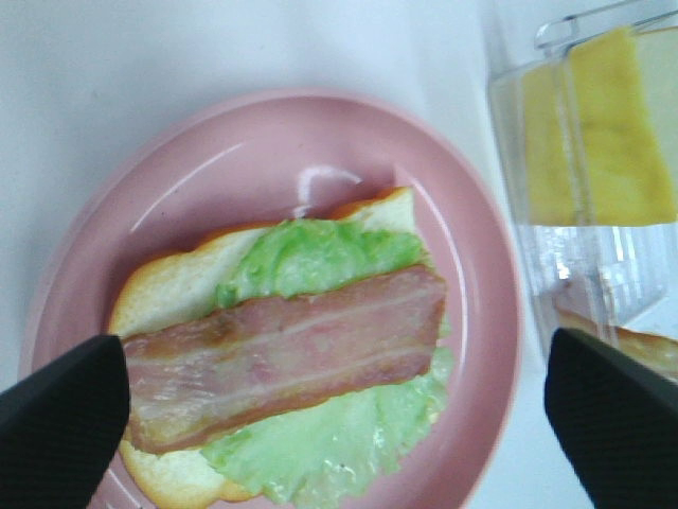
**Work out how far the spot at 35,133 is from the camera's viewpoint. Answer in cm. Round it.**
The spot at 35,133 sits 18 centimetres from the camera.

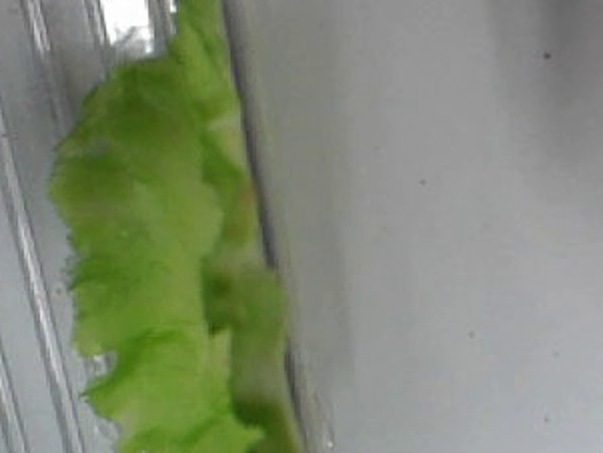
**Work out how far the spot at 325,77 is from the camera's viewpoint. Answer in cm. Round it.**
The spot at 325,77 sits 18 centimetres from the camera.

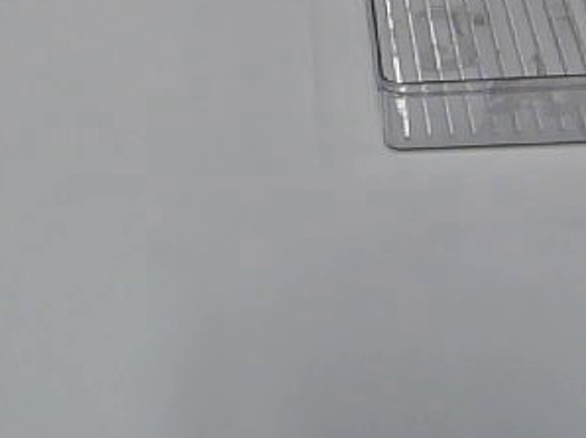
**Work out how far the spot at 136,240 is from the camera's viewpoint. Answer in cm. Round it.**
The spot at 136,240 sits 45 centimetres from the camera.

